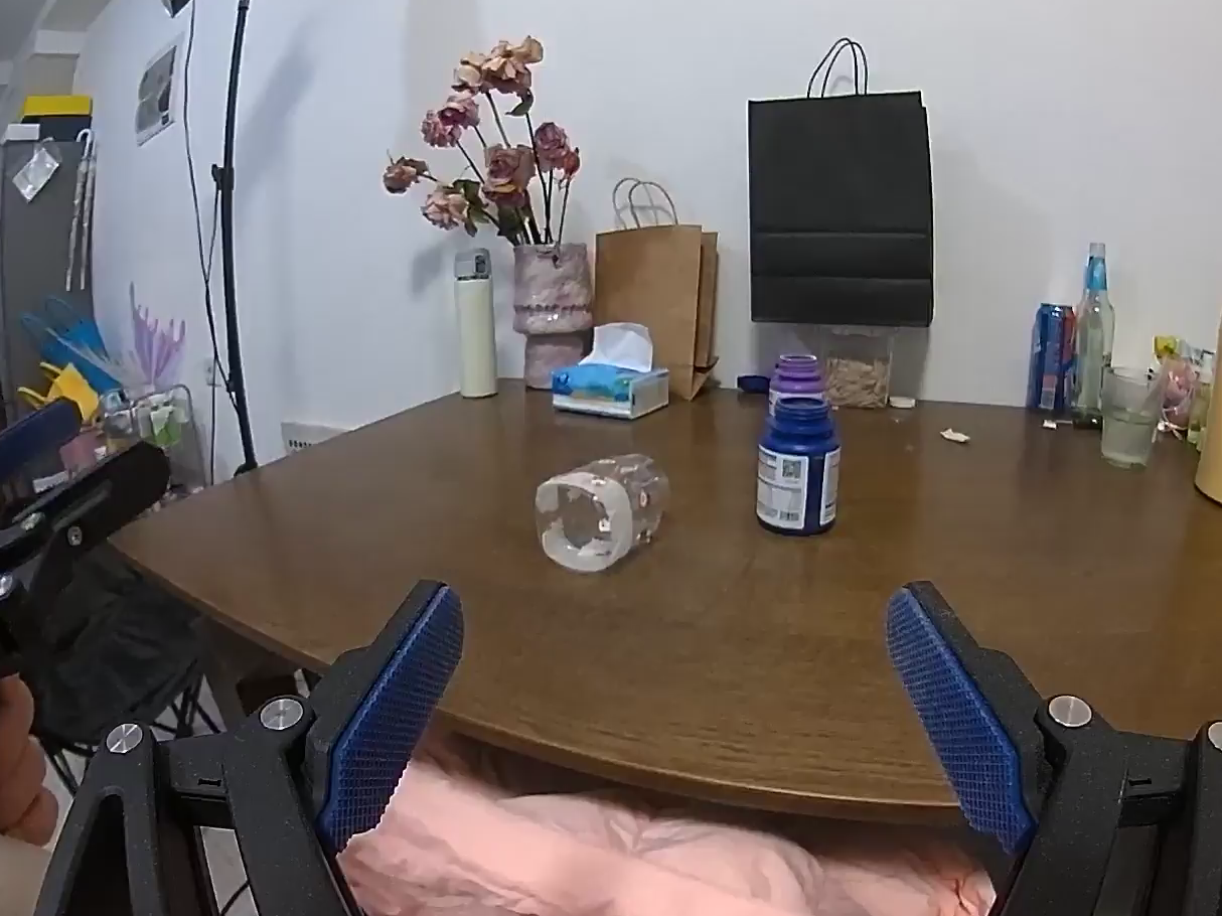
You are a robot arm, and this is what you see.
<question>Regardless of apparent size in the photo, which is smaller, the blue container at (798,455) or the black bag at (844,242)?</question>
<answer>The blue container.</answer>
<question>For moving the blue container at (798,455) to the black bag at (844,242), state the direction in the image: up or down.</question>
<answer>Up.</answer>
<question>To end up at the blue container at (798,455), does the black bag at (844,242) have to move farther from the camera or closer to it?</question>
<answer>Closer.</answer>
